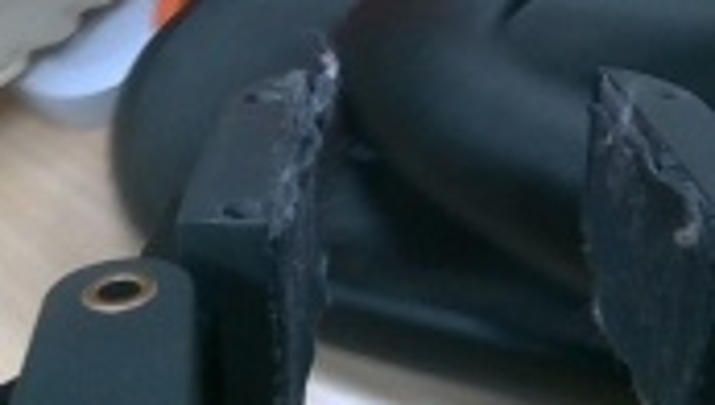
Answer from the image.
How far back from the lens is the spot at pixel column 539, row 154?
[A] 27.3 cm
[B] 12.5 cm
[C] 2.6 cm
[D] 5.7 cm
[B] 12.5 cm
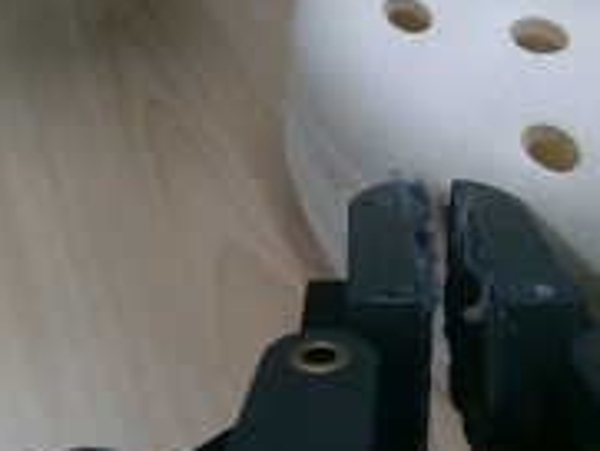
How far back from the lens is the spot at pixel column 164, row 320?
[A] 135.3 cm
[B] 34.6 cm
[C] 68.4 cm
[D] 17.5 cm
[D] 17.5 cm
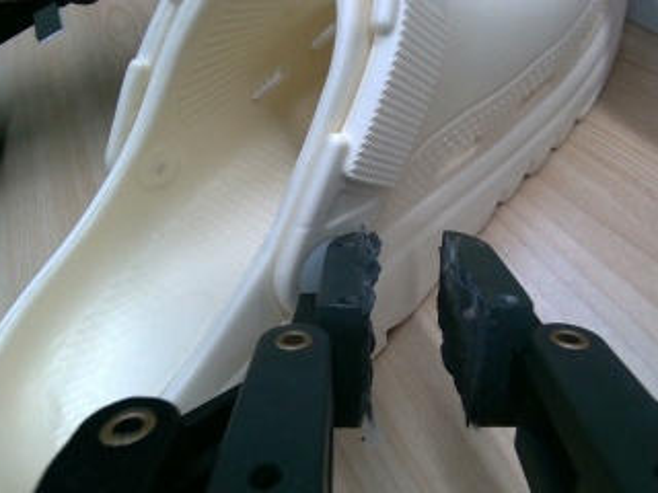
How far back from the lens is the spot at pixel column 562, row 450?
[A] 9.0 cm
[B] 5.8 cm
[B] 5.8 cm
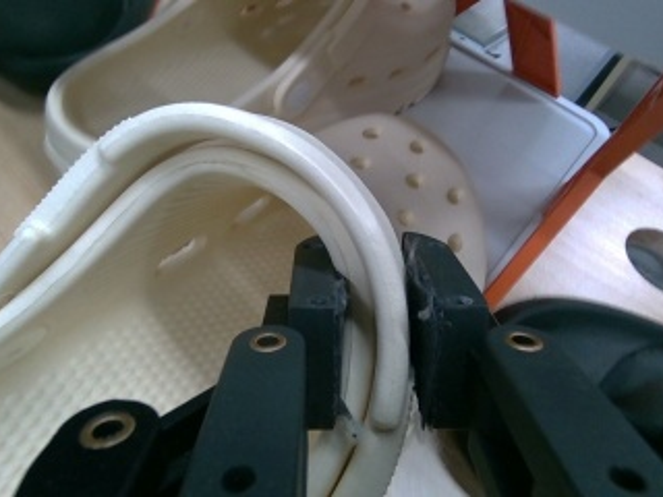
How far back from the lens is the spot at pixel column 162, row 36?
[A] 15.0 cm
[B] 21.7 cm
[B] 21.7 cm
